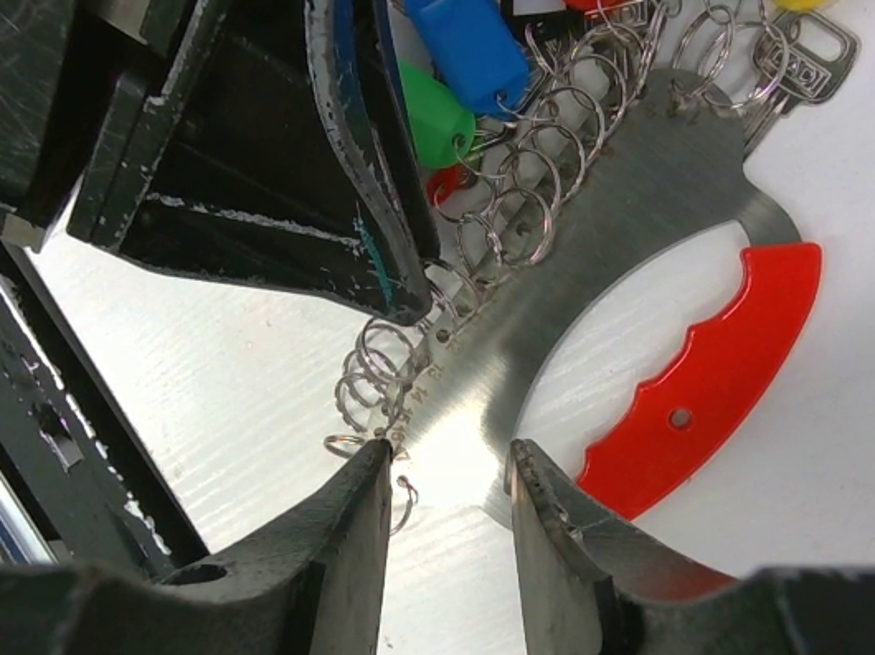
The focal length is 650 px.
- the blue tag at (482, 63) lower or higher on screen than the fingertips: higher
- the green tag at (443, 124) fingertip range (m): 0.09
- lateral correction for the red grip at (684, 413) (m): right: 0.07
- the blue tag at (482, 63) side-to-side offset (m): right: 0.01
